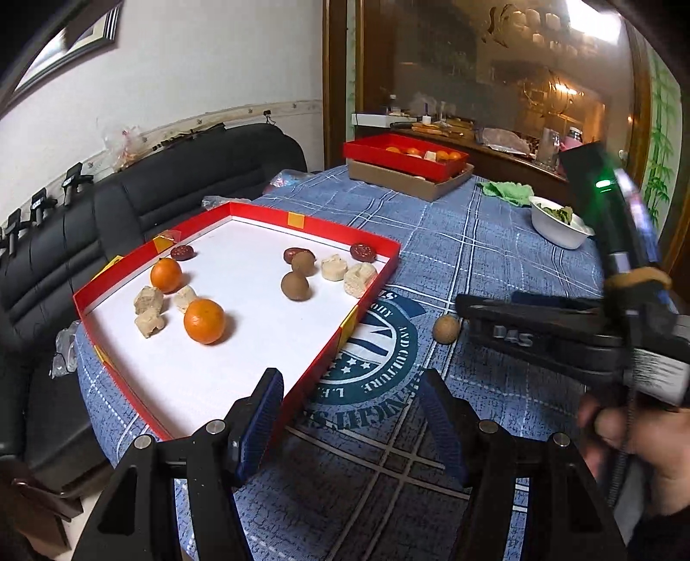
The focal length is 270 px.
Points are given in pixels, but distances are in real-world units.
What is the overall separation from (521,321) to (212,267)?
0.280m

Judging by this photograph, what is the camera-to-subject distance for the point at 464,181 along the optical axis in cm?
56.1

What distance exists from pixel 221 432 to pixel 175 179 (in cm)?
119.2

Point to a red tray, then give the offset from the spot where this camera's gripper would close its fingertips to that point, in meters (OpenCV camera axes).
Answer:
(385, 248), offset (0.042, -0.097, 0.151)

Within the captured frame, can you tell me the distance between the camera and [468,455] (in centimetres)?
6.4

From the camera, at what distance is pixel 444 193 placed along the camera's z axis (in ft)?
1.581

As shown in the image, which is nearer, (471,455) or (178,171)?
(471,455)

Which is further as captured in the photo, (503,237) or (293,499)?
(503,237)

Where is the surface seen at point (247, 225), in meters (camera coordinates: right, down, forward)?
(-0.140, -0.113, 0.343)

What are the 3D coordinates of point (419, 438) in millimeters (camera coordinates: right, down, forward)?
(45, 83, 147)

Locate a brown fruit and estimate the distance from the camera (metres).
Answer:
(446, 329), 0.195 metres

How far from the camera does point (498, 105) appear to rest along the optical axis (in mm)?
729

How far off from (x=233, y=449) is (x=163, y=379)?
0.440ft

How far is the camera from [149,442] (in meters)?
0.058

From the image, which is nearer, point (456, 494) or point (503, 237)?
point (456, 494)

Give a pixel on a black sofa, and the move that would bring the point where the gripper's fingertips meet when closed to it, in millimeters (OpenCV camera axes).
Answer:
(173, 190), offset (-729, -519, 730)

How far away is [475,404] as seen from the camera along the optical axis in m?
0.163

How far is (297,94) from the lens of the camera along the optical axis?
1227 mm

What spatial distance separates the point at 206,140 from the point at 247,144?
0.673ft

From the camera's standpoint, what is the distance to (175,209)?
88.7cm
